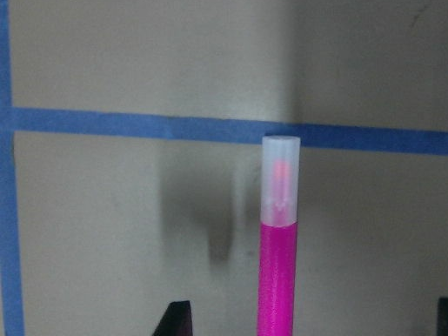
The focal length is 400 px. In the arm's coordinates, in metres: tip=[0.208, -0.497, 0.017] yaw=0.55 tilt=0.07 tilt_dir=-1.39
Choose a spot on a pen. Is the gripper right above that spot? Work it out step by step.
Pen: pixel (278, 301)
Going straight down, the gripper lands at: (309, 277)
Offset right in the picture ≈ -0.013 m
Offset up in the picture ≈ 0.001 m
Picture right, in the arm's axes = (cos(yaw), sin(yaw)) = (cos(0.55), sin(0.55)) = (0.853, 0.523)
Picture up, in the arm's axes = (-sin(yaw), cos(yaw)) = (-0.523, 0.853)
Move = offset right · picture right + offset up · picture up = -0.013 · (0.853, 0.523) + 0.001 · (-0.523, 0.853) = (-0.012, -0.006) m
Target = tip + move = (0.208, -0.497) + (-0.012, -0.006) = (0.196, -0.503) m
Distance to move = √((-0.012)² + (-0.006)²) = 0.013 m
Lined up (within 0.02 m)? 0.013 < 0.02, so yes
